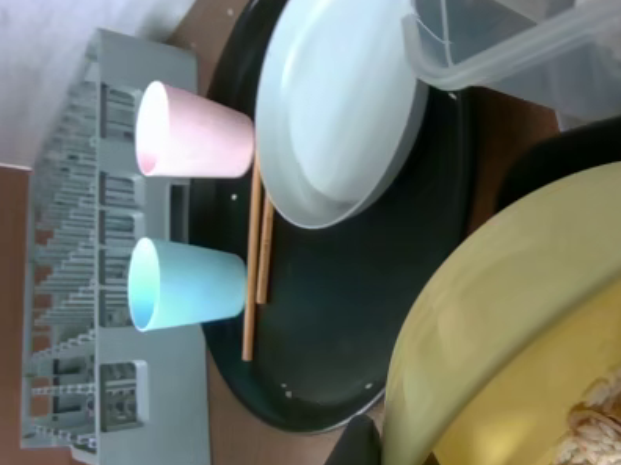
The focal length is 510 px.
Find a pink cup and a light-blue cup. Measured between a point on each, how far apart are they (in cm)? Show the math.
Pink cup: pixel (192, 132), depth: about 41.3 cm
Light-blue cup: pixel (185, 277), depth: about 40.9 cm
Difference across the image: about 11.9 cm
Depth difference = 41.3 - 40.9 = 0.4 cm
Straight-line distance = sqrt(difference across the image^2 + depth difference^2) = sqrt(11.9^2 + 0.4^2) = 11.9 cm
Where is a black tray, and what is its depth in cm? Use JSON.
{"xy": [352, 270], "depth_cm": 35.3}
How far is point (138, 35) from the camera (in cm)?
66.7
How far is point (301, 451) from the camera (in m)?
0.394
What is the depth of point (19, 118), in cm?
85.0
